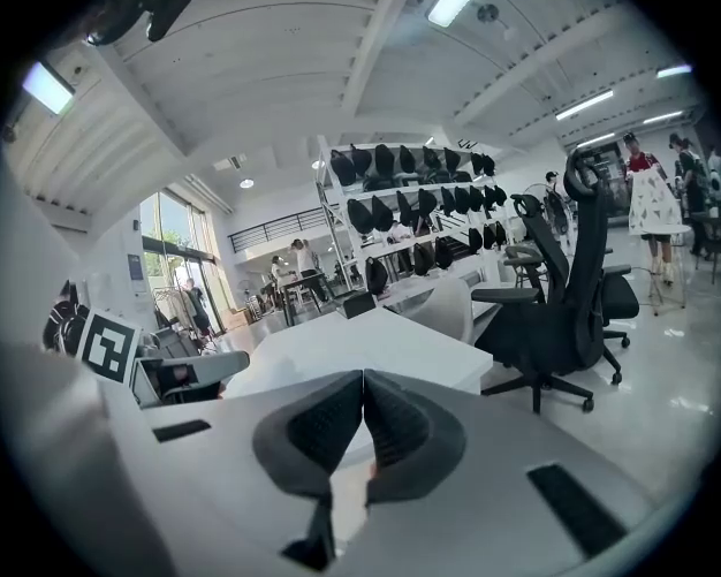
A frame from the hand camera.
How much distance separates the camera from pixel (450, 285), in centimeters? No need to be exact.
Estimated at 69 centimeters.
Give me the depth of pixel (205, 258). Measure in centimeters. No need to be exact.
It's roughly 422 centimeters from the lens.
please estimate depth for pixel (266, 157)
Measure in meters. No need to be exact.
Roughly 4.24 meters.
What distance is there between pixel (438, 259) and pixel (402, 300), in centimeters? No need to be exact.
About 43 centimeters apart.
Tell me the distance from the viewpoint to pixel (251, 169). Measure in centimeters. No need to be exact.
Approximately 443 centimeters.
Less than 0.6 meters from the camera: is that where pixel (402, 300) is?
No
